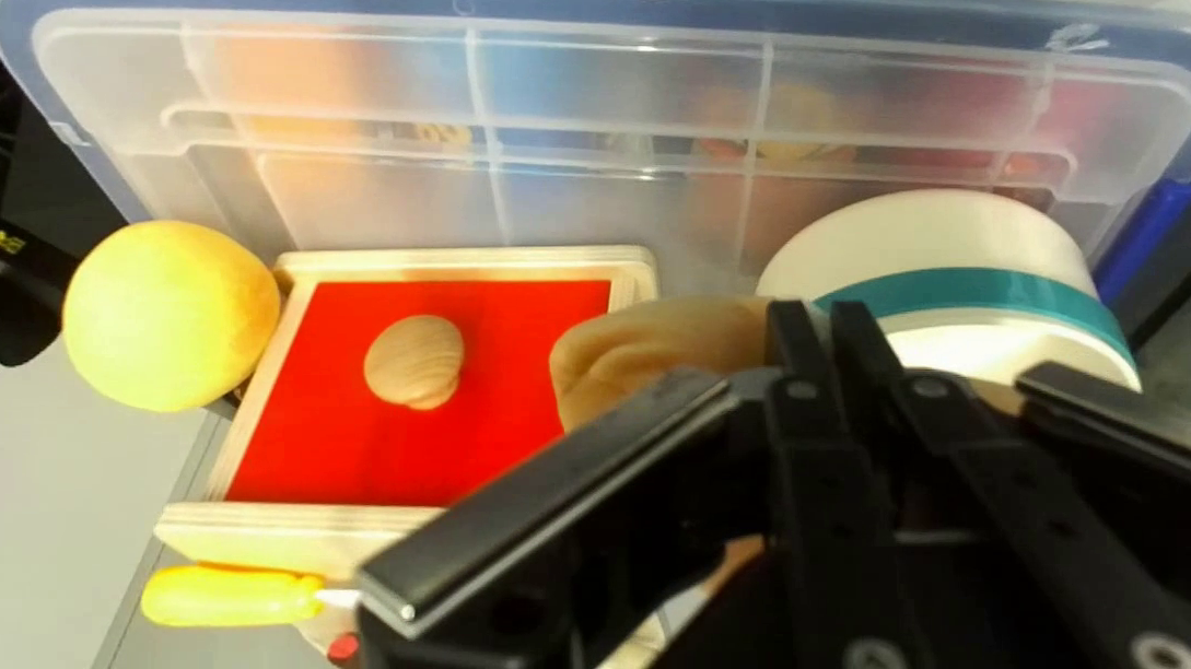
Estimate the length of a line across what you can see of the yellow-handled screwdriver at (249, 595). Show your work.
Actual size ≈ 1.8 cm
Opposite edges: (249, 571), (249, 625)
Apparent size = 625 − 571 = 54 px
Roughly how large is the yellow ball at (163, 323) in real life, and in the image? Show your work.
Actual size ≈ 6.3 cm
Opposite edges: (124, 402), (211, 229)
Apparent size = √((211 − 124)² + (402 − 229)²) = 194 px
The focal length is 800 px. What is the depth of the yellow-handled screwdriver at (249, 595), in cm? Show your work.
Distance = focal length × actual size ÷ apparent size = 800 × 1.8 ÷ 54 = 26.7 cm
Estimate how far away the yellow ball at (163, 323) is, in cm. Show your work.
Distance = focal length × actual size ÷ apparent size = 800 × 6.3 ÷ 194 = 26.0 cm
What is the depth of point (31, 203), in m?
0.368
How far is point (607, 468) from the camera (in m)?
0.105
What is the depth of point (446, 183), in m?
0.281
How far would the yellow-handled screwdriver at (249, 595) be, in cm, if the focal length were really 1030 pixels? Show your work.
Distance = focal length × actual size ÷ apparent size = 1030 × 1.8 ÷ 54 = 34.3 cm
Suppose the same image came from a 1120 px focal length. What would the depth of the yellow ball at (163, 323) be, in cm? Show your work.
Distance = focal length × actual size ÷ apparent size = 1120 × 6.3 ÷ 194 = 36.4 cm
